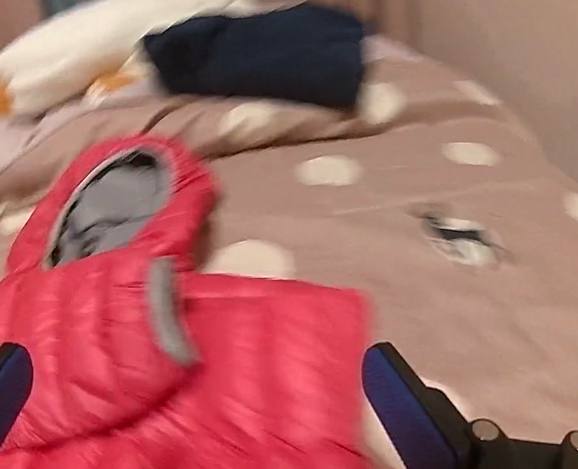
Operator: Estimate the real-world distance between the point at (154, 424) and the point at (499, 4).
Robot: Roughly 112.5 cm.
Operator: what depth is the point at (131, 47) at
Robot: Roughly 55.4 cm.
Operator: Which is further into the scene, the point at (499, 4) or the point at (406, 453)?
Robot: The point at (499, 4).
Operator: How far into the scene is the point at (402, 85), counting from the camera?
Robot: Roughly 53.8 cm.
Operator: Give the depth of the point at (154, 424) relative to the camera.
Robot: Roughly 20.0 cm.
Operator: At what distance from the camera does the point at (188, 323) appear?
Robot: Roughly 25.4 cm.
